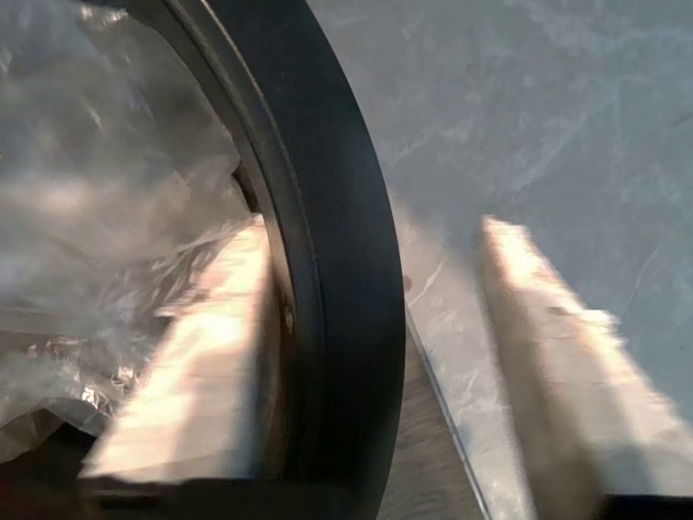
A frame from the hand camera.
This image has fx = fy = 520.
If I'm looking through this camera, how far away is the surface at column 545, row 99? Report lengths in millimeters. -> 464 millimeters.
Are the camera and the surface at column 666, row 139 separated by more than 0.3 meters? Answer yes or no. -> Yes.
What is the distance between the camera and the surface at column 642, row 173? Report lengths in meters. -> 0.490 meters.
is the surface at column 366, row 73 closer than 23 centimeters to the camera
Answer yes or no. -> No.
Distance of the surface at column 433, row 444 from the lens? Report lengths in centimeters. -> 44.6 centimeters.
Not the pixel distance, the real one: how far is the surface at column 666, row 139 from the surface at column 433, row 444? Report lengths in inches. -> 14.1 inches.
